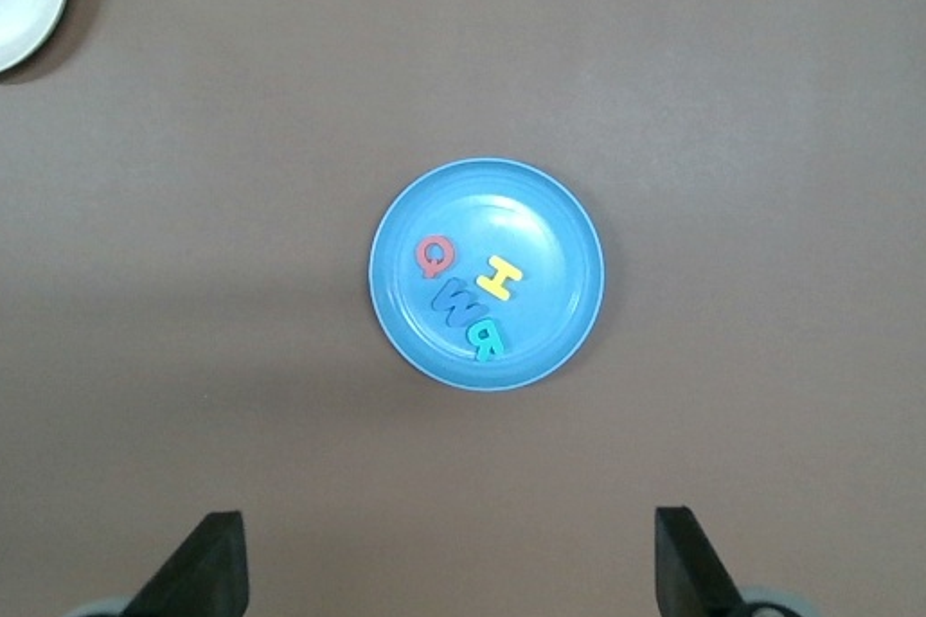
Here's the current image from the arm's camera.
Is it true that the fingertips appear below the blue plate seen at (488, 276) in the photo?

yes

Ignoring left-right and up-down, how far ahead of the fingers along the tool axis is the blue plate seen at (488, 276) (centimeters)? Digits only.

44.3

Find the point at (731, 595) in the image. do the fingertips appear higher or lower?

higher

